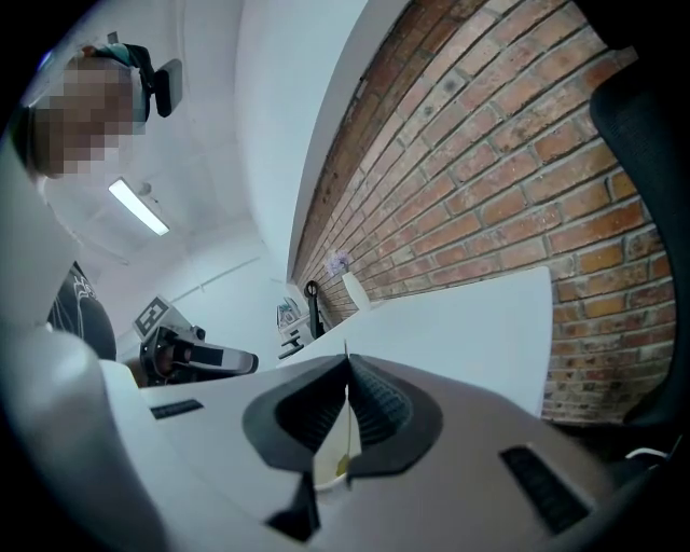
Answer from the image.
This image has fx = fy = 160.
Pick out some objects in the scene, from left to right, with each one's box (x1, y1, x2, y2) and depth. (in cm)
- purple flower: [325, 250, 351, 277], 74.4 cm
- white vase: [342, 273, 371, 310], 77.9 cm

